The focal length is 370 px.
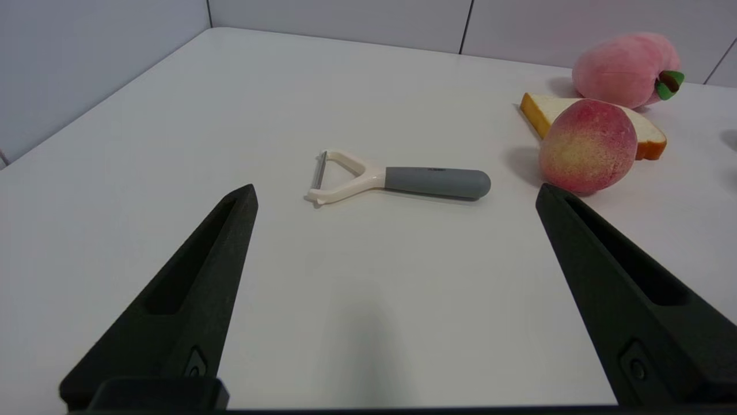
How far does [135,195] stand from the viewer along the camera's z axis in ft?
0.882

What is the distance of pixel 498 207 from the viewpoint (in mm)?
299

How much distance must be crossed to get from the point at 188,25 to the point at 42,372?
48.7 cm

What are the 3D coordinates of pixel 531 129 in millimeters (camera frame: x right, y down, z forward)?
(174, -91, 410)

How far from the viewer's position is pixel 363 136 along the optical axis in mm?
362

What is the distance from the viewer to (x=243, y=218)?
0.108m

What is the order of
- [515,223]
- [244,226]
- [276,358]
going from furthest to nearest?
[515,223] → [276,358] → [244,226]

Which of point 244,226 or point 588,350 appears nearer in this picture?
point 244,226

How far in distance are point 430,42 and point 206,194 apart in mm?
445

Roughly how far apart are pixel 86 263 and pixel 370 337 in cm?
17.4

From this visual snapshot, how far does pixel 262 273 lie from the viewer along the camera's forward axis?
0.226m

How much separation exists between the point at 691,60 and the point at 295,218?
26.83 inches

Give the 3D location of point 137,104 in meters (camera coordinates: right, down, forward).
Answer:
(-0.236, -0.108, 0.368)

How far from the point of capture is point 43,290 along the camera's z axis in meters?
0.203

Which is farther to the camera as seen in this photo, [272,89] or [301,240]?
[272,89]

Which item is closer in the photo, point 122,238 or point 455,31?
point 122,238

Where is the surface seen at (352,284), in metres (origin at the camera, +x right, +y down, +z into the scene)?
(-0.013, 0.044, 0.227)

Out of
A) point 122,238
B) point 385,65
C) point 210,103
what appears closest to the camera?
point 122,238

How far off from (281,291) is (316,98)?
0.262 m

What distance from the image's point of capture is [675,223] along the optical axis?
0.306 metres

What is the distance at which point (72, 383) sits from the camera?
6.0 cm

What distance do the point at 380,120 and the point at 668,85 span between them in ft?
1.149

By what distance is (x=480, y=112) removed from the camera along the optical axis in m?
0.431
